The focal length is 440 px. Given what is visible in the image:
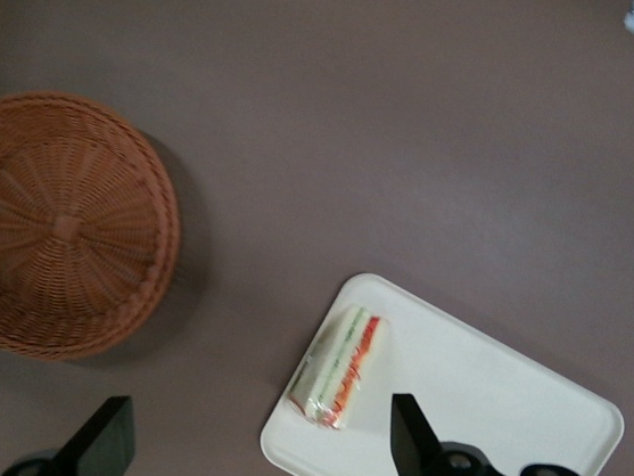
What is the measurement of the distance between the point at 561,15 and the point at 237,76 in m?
0.377

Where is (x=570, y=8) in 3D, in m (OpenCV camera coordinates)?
(0.287, -0.259, 0.505)

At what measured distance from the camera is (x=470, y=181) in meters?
0.516

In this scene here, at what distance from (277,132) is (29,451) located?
51.0 cm

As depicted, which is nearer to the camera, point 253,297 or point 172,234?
point 172,234

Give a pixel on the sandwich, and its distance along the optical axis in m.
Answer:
(342, 364), 0.469 m

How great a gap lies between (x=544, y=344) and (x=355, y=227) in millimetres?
265

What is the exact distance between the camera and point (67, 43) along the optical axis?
53.1cm

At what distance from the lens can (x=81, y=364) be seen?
1.782 ft

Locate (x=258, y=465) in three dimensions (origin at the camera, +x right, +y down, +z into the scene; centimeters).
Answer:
(-7.3, 28.4, 53.9)

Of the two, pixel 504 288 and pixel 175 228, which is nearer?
pixel 175 228

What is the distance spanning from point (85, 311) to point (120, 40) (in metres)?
0.324

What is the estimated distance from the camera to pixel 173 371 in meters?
0.539

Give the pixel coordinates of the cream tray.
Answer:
(497,408)

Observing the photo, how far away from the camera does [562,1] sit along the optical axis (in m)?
0.506

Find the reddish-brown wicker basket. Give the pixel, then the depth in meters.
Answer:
(54,220), 0.521 meters

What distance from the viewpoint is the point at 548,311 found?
0.517 meters

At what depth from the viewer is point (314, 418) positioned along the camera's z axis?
1.443ft

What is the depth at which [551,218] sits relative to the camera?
51.3 cm
